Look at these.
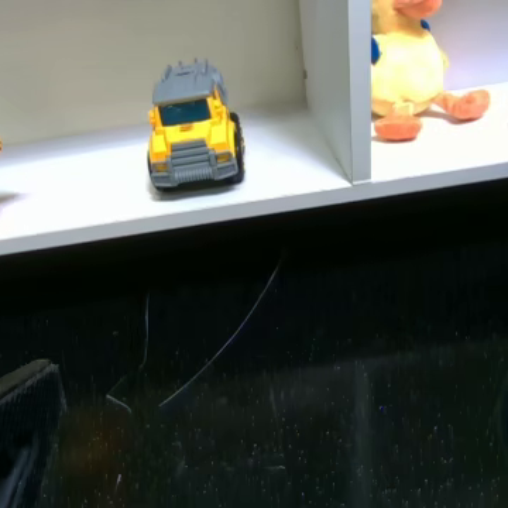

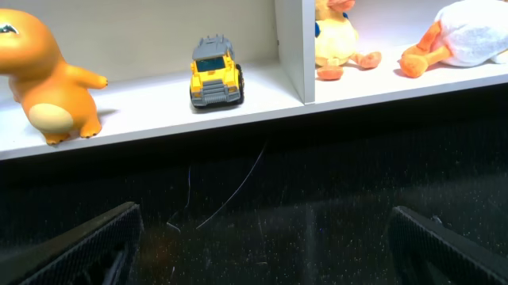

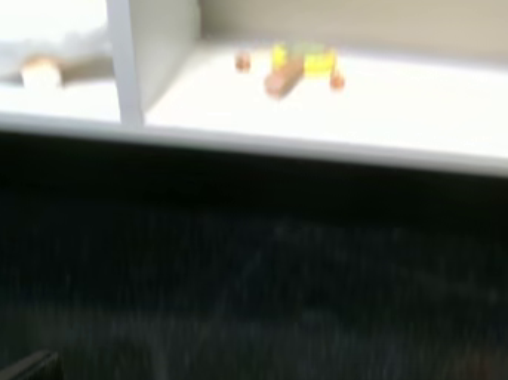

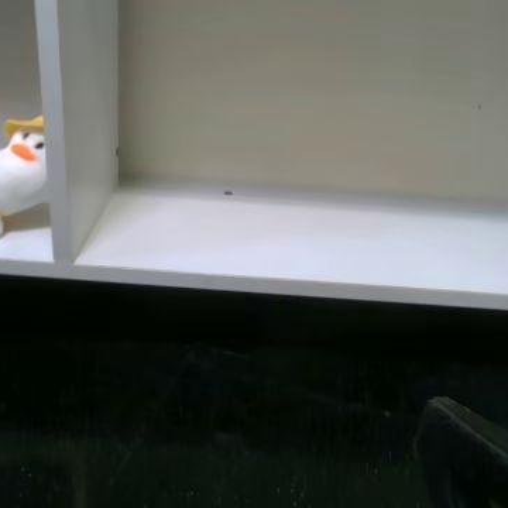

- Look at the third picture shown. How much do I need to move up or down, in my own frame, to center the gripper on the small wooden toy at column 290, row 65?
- 0.003m up
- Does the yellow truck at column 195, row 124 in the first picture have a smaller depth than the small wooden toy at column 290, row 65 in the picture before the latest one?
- Yes
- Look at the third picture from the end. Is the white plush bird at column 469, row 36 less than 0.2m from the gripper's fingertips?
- No
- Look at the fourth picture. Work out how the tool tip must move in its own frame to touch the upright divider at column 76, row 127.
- 0.085m left, 0.005m up and 0.235m forward
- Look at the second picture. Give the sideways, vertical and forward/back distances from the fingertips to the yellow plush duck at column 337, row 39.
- 0.100m right, 0.045m up and 0.306m forward
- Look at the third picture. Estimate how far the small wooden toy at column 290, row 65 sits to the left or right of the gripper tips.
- 0.012m left
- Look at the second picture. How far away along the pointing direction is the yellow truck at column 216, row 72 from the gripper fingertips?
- 0.227m
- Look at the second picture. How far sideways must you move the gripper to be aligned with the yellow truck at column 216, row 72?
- 0.052m left
